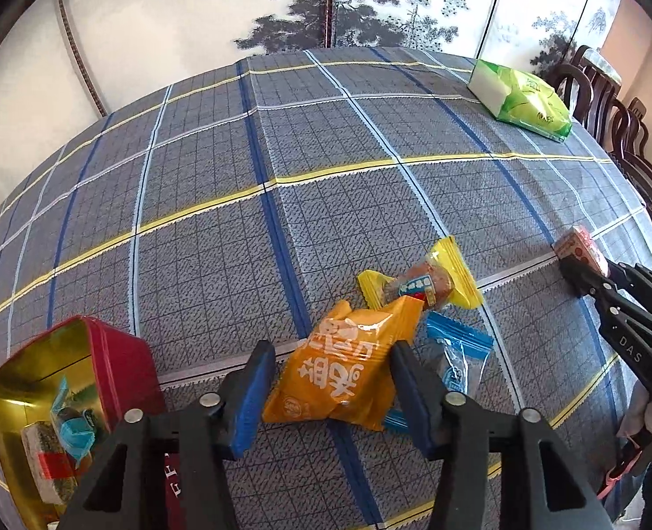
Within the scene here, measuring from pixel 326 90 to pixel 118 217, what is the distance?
0.776 feet

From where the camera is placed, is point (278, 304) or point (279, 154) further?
point (279, 154)

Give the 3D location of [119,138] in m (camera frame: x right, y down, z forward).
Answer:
(-0.247, -0.154, 0.230)

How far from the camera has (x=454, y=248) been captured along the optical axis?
0.450ft

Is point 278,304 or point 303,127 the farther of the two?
point 303,127

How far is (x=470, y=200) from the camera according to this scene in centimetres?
18.1

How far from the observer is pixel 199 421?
6.2 cm

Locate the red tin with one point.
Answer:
[22,384]

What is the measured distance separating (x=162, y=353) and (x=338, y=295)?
10.7cm

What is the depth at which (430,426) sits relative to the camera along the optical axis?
6.2cm

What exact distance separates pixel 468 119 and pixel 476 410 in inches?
11.46

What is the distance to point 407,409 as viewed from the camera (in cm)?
7.9

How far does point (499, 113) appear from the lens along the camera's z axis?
236 mm

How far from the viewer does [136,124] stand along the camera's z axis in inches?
9.47

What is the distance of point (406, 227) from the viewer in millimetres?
168

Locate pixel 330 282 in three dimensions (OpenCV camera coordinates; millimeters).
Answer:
(3, 9, 150)

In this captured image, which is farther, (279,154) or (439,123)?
(439,123)

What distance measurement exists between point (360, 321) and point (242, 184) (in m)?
0.14
